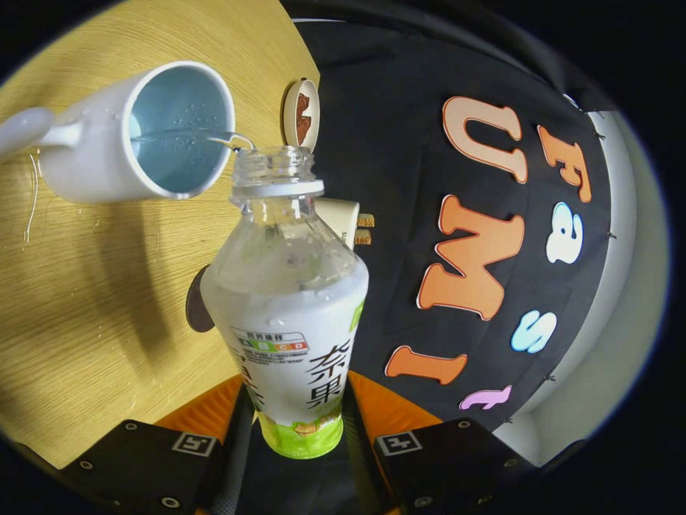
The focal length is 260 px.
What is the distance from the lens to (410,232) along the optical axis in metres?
0.683

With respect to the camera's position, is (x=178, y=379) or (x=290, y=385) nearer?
(x=290, y=385)

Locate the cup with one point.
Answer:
(137, 133)

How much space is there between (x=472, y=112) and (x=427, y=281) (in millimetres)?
638

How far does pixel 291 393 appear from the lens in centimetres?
9.3

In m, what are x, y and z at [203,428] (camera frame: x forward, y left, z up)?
(0.072, 0.055, -0.083)

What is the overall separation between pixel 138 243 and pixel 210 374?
301 mm

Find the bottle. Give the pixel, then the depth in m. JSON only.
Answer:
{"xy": [285, 321], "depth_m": 0.072}

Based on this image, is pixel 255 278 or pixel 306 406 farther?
pixel 306 406

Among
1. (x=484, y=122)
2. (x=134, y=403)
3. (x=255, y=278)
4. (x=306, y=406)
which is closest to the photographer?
(x=255, y=278)

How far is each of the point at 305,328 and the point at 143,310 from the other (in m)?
0.249

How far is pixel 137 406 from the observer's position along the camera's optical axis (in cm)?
17.9

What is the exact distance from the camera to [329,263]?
83mm

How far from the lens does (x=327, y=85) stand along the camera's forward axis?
25.38 inches

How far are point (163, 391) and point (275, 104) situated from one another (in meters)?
0.607

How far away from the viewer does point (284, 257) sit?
80 mm

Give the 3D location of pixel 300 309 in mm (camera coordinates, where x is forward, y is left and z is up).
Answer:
(72, 12, -17)

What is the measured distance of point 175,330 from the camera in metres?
0.269

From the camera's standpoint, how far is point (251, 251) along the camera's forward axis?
8.0cm
